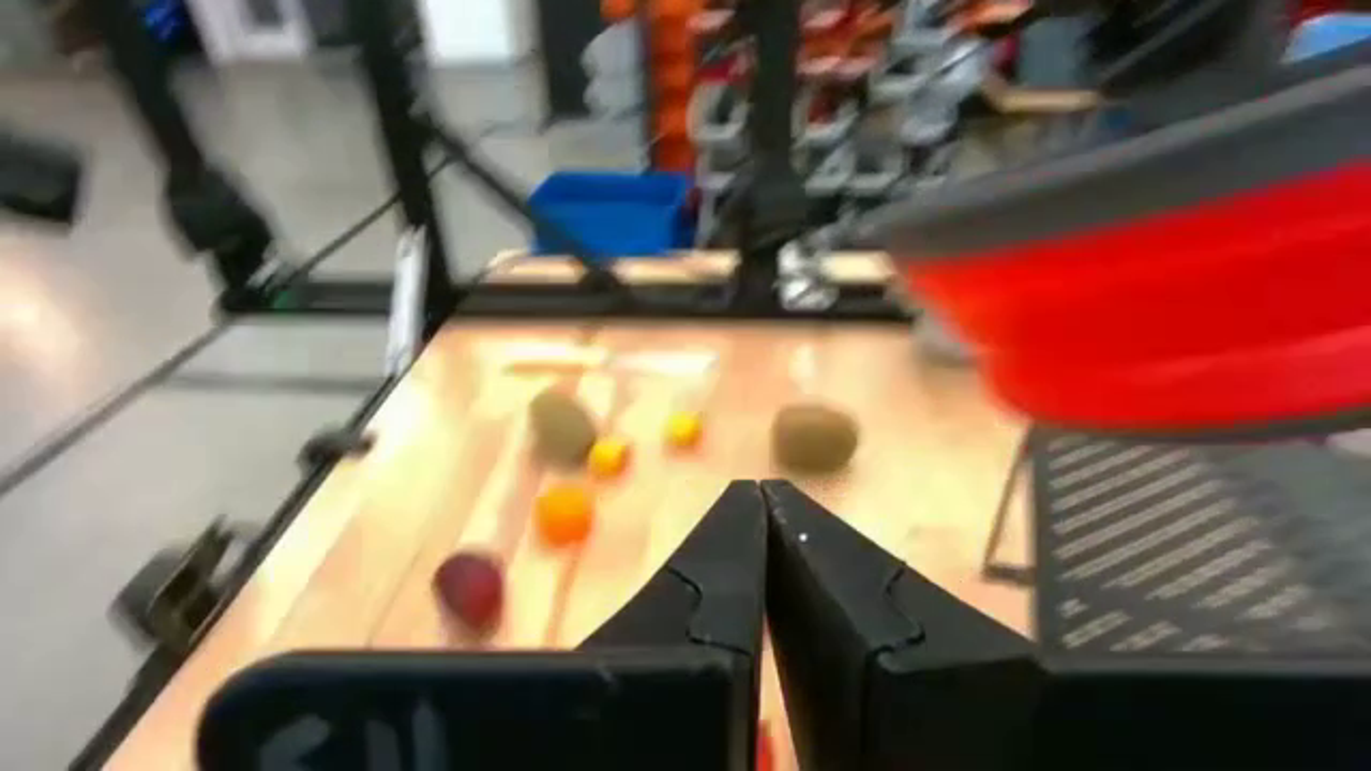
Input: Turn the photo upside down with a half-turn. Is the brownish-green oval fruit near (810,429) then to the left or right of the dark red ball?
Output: left
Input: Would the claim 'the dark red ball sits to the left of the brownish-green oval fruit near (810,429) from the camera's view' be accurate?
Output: yes
